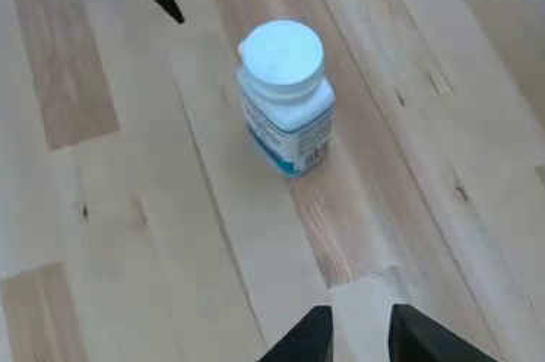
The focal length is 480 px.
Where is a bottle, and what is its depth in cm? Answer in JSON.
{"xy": [282, 95], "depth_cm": 23.2}
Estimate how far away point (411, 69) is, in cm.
32.8
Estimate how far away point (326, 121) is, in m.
0.262
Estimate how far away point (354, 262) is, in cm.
28.2
